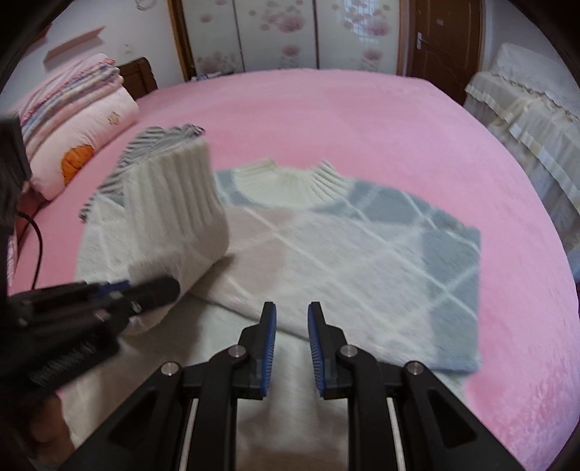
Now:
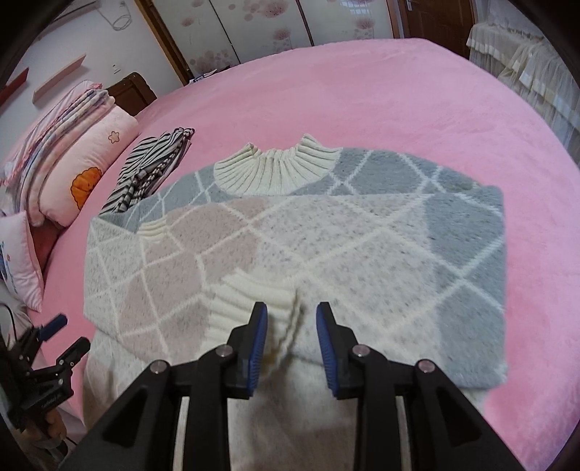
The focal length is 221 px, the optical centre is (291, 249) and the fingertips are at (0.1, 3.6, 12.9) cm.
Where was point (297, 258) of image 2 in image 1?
[320, 264]
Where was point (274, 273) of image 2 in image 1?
[302, 275]
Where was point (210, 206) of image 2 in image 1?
[235, 209]
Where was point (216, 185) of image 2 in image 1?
[238, 191]
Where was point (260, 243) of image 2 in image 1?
[287, 249]
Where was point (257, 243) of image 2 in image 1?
[285, 249]
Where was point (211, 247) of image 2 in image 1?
[239, 247]
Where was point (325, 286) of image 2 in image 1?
[346, 289]
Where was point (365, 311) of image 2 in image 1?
[377, 310]
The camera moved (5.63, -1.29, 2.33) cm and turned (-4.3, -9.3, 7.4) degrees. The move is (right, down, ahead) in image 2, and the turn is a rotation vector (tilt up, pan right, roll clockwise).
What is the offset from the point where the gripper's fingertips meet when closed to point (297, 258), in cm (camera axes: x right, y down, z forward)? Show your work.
Match in image 1: (320, 264)
Lens distortion: small
Without the rotation = (320, 264) rotated by (4.3, 9.3, -7.4) degrees = (358, 241)
Shift in x = 358 - 297 = 61 px
Pixels from centre = 358 - 291 = 67 px
Depth = (focal length * move right - pixels from centre * move ahead) / shift = (221 * 5.63 - 67 * 2.33) / 61 = (1244.23 - 156.11) / 61 = 1088.12 / 61 = 17.8 cm
Right of the camera = (x - centre x) * depth / focal length = (297 - 291) * 17.8 / 221 = 0.5 cm
Down from the camera = (y - centre y) * depth / focal length = (258 - 249) * 17.8 / 221 = 0.7 cm
Offset = (right, down, depth) - fingertips = (0.5, 0.7, 17.8) - (0.1, 3.6, 12.9) = (0.4, -2.9, 4.9) cm
Is that point where the fingertips would close? no
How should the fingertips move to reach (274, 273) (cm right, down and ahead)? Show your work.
Match in image 1: (302, 275)
Lens distortion: small
Without the rotation = (302, 275) rotated by (4.3, 9.3, -7.4) degrees = (341, 255)
Shift in x = 341 - 274 = 67 px
Pixels from centre = 341 - 291 = 50 px
Depth = (focal length * move right - pixels from centre * move ahead) / shift = (221 * 5.63 - 50 * 2.33) / 67 = (1244.23 - 116.5) / 67 = 1127.73 / 67 = 16.8 cm
Right of the camera = (x - centre x) * depth / focal length = (274 - 291) * 16.8 / 221 = -1.3 cm
Down from the camera = (y - centre y) * depth / focal length = (273 - 249) * 16.8 / 221 = 1.8 cm
Offset = (right, down, depth) - fingertips = (-1.3, 1.8, 16.8) - (0.1, 3.6, 12.9) = (-1.4, -1.8, 3.9) cm
Is that point where the fingertips would close? no
